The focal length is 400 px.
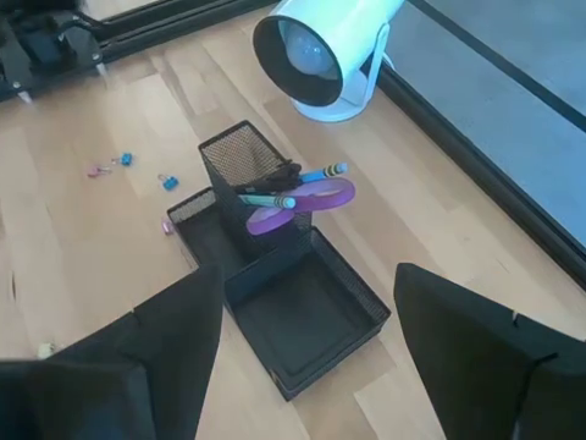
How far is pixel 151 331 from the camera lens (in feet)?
0.210

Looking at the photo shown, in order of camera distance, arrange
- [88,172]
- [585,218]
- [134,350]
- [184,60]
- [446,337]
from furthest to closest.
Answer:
[585,218] → [184,60] → [88,172] → [446,337] → [134,350]

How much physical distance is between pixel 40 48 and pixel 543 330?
24.59 inches

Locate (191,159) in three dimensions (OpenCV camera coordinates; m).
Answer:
(-0.123, -0.072, 0.469)

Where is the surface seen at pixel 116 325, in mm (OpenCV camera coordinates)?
(-30, 18, 66)

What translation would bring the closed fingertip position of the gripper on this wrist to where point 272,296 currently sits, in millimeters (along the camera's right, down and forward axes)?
(-26, 54, 268)

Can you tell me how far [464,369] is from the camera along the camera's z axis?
76mm

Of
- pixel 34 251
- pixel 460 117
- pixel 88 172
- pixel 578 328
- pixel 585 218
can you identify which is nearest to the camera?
pixel 578 328

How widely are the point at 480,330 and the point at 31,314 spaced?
1.386 feet

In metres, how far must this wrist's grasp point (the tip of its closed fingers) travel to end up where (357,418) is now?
0.265

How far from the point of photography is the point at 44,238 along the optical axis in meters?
0.414

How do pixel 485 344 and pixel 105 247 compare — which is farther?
pixel 105 247

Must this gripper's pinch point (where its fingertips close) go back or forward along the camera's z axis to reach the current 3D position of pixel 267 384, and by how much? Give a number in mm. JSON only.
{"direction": "forward", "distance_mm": 230}

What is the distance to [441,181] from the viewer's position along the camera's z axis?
0.447m

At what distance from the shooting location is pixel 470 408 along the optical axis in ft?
0.245

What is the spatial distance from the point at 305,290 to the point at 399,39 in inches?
74.73

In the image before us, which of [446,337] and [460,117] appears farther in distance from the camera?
[460,117]

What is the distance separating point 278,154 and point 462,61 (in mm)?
1835

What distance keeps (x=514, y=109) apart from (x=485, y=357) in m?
1.913

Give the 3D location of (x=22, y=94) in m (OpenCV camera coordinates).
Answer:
(-0.364, -0.168, 0.510)

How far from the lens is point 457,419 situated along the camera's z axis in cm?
7.9

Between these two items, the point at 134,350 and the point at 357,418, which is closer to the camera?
the point at 134,350

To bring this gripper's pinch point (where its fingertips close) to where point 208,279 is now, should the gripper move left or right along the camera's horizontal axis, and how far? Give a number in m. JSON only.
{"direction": "left", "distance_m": 0.026}

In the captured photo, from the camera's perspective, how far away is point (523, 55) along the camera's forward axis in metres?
1.866

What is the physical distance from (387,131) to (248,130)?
20.1 centimetres

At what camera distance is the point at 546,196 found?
4.799 feet

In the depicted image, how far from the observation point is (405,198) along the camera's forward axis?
17.20 inches
